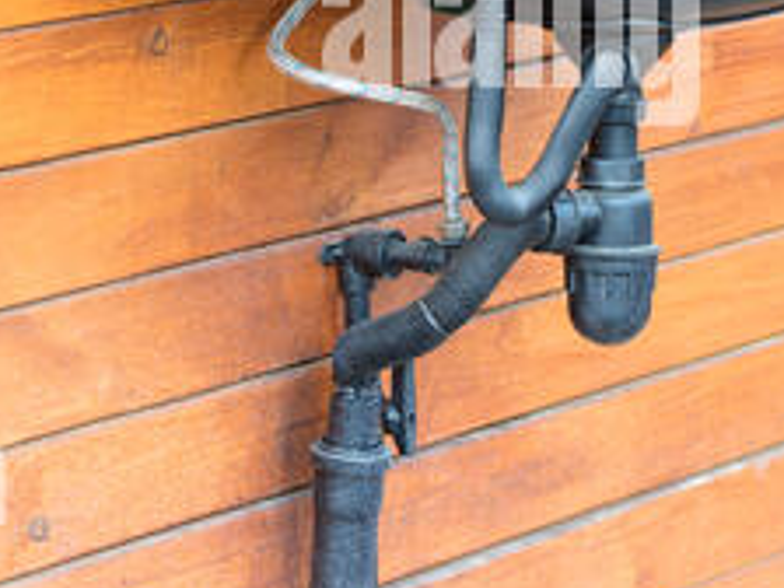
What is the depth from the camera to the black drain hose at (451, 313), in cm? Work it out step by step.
Edge pixels: (334, 381), (542, 220)
True span across the line of sight: about 22.5 cm
Apparent span = sqrt((542 - 334)^2 + (381 - 220)^2) = 263 px
Focal length: about 4310 px
Distance from the camera = focal length * true span / apparent span = 4310 * 22.5 / 263 = 368.7 cm
